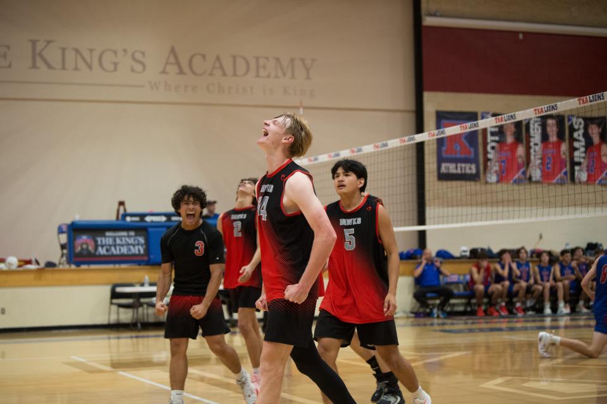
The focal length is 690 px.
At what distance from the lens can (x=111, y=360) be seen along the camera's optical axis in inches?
366

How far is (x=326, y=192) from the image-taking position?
56.3ft

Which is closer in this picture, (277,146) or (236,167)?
(277,146)

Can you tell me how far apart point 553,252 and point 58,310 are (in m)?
12.3

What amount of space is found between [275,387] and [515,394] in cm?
347

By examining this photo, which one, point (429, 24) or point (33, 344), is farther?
point (429, 24)

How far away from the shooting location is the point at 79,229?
13891 millimetres

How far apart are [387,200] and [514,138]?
4159 mm

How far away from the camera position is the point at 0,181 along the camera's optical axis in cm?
1664

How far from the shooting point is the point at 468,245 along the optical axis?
19375 mm

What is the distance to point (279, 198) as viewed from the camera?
3.74 m

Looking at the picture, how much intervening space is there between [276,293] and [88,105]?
49.0 feet

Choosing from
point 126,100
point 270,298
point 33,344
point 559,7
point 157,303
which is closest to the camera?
point 270,298

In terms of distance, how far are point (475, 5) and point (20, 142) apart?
13.2 metres

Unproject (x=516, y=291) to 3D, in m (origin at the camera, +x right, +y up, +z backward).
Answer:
(5.17, -2.16, -16.64)

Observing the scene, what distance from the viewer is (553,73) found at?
67.4 ft

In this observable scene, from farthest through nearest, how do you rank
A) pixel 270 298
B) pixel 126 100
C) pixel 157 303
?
1. pixel 126 100
2. pixel 157 303
3. pixel 270 298

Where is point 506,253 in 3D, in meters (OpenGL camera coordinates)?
(4.95, -1.25, -16.73)

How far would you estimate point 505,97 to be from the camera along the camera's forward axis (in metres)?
20.1

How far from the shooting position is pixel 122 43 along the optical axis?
17641mm

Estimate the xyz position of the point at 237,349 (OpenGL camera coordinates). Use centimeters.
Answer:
(-98, -220, -1020)

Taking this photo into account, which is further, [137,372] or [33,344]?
[33,344]

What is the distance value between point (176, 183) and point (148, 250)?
3.81 m
